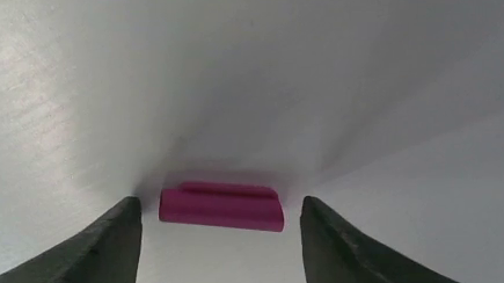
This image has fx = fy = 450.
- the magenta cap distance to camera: 147 mm.
